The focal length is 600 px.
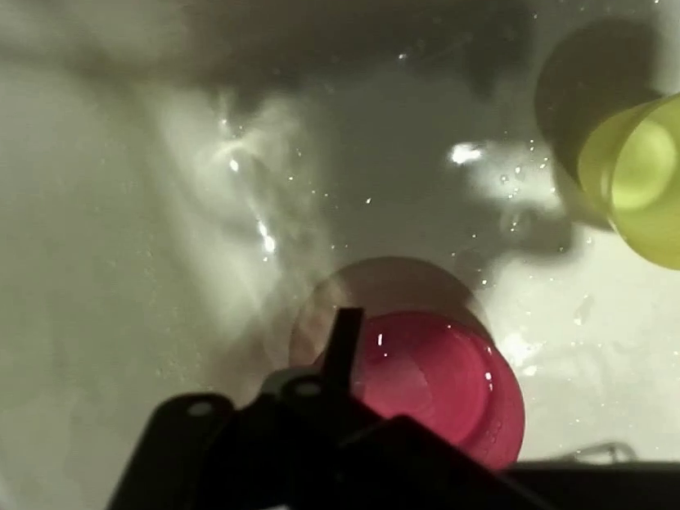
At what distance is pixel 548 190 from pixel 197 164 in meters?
0.194

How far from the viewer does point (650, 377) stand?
0.335 m

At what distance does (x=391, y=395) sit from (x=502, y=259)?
3.90 inches

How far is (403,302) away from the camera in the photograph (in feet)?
1.134

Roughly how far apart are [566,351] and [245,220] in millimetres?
200

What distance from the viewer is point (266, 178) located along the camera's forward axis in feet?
1.116

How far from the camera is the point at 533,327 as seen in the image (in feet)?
1.112

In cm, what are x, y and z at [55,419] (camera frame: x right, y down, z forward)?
(-10.6, 6.2, 23.9)

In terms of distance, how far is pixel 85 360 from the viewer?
10.26 inches

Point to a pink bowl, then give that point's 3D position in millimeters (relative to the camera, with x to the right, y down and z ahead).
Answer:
(431, 380), at (51, 70, 330)

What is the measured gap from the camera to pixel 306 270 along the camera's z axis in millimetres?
350

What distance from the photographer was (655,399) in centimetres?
33.6

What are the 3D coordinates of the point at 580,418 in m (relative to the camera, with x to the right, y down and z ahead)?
(0.145, 0.099, 0.346)

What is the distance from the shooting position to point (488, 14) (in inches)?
11.93

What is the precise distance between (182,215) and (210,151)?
0.129 ft

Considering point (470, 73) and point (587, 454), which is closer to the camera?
point (470, 73)

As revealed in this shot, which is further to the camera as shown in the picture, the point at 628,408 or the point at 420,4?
the point at 628,408
